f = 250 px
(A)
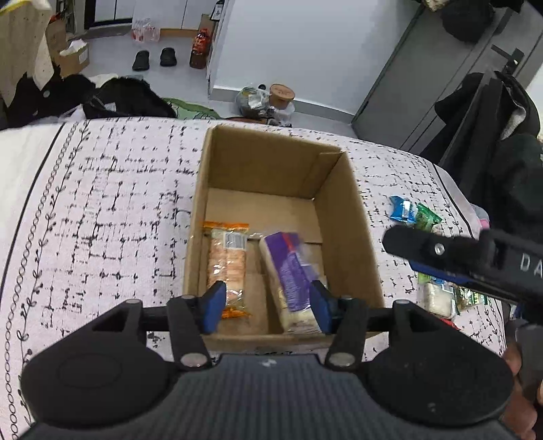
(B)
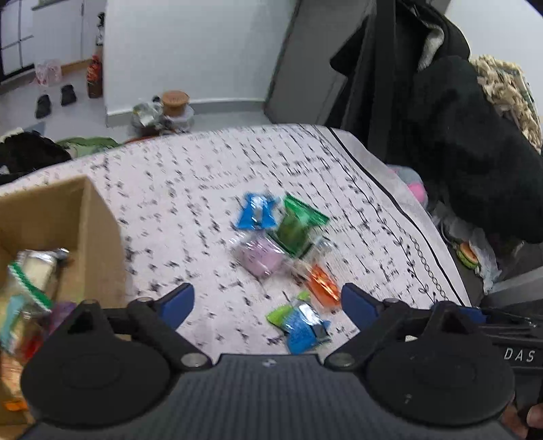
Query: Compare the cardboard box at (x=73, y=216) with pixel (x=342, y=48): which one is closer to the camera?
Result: The cardboard box at (x=73, y=216)
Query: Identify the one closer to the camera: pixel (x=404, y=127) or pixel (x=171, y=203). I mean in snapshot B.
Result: Pixel (x=171, y=203)
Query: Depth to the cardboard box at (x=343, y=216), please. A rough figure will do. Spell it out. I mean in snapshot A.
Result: Twenty-seven centimetres
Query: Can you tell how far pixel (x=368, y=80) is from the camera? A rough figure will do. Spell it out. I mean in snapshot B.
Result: Forty centimetres
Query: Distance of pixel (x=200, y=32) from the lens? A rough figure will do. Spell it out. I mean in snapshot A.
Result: One hundred twenty-three centimetres
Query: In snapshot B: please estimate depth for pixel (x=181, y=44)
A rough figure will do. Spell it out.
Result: Ninety-one centimetres
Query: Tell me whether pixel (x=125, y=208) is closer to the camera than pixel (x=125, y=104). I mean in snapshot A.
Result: Yes
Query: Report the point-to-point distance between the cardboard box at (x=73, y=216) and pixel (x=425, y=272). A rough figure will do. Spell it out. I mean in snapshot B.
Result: Forty-two centimetres
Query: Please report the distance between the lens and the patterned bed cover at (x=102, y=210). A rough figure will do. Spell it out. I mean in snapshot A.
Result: Twenty-six centimetres
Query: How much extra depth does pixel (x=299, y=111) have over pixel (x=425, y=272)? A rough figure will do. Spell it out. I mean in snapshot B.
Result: Eighty-nine centimetres
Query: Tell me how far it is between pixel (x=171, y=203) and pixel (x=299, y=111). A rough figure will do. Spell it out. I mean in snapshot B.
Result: One hundred ten centimetres
